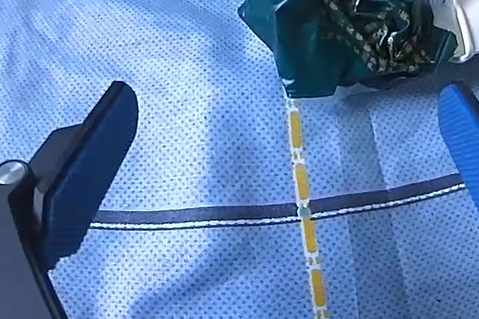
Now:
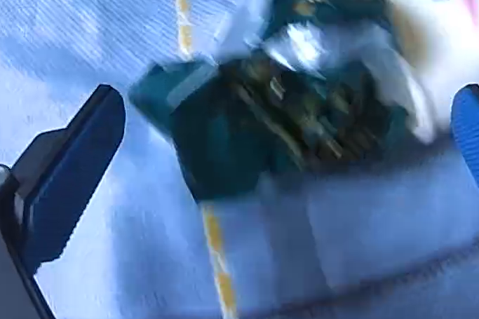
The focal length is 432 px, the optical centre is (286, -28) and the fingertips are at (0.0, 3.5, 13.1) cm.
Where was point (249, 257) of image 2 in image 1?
[323, 155]
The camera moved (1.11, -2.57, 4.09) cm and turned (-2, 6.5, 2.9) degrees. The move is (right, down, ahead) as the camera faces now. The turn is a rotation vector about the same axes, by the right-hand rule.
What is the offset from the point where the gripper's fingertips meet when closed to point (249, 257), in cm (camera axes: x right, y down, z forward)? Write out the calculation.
In image 1: (323, 155)
Lens distortion: too large to triangulate
Depth ≈ 11.2 cm
Right of the camera ≈ -1.2 cm
Down from the camera ≈ 8.8 cm
Offset = (right, down, depth) - fingertips = (-1.2, 8.8, 11.2) - (0.0, 3.5, 13.1) = (-1.2, 5.3, -1.9) cm
Between the fingers? no
